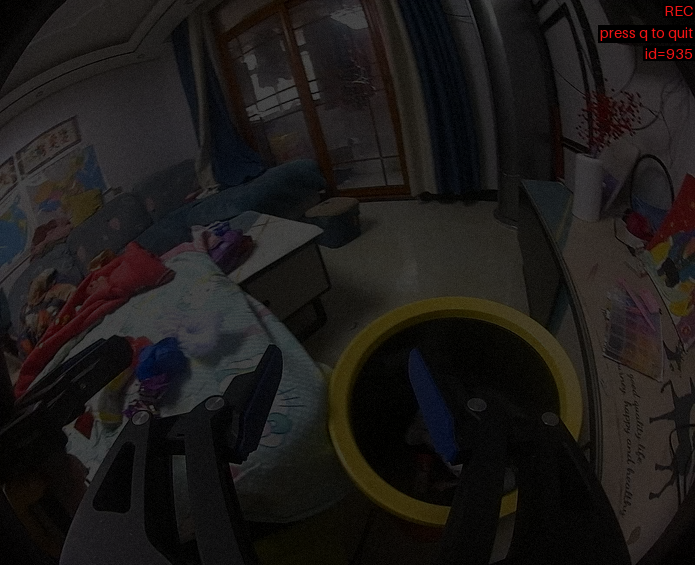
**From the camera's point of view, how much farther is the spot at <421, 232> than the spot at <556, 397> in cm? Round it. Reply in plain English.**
The spot at <421, 232> is farther by 140cm.

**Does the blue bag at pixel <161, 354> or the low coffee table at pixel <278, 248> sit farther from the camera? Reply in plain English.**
I'd go with the low coffee table.

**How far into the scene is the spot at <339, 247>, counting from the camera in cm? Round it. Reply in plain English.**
Depth: 168cm.

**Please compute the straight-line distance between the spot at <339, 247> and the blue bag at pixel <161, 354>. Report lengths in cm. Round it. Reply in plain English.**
Close to 148cm.

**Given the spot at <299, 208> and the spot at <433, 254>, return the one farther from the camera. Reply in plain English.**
My answer is the spot at <299, 208>.

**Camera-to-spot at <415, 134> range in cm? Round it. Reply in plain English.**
It's 163cm away.

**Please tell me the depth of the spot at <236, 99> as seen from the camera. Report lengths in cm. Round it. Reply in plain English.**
I'd say 215cm.

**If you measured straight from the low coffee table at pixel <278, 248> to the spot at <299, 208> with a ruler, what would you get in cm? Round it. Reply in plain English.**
My estimate is 133cm.

